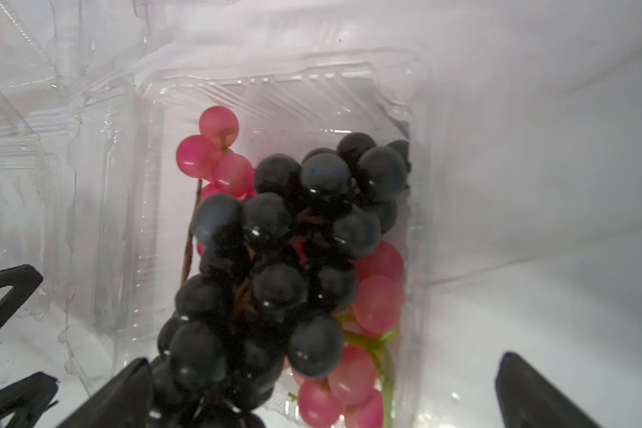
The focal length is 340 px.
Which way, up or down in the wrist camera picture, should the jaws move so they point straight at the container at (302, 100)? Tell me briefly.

Looks like up.

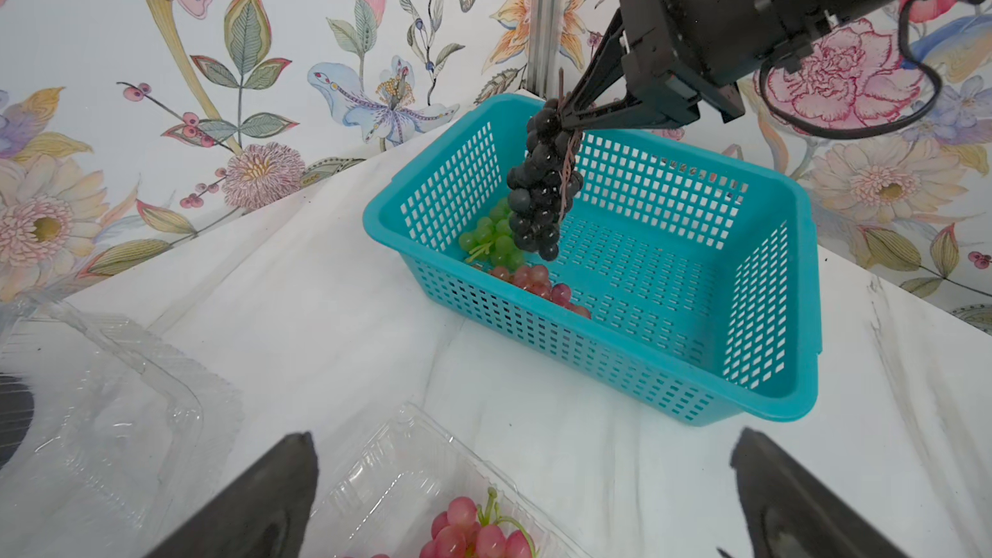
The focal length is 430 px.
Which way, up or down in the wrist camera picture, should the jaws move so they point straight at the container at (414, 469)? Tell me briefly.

Looks like down.

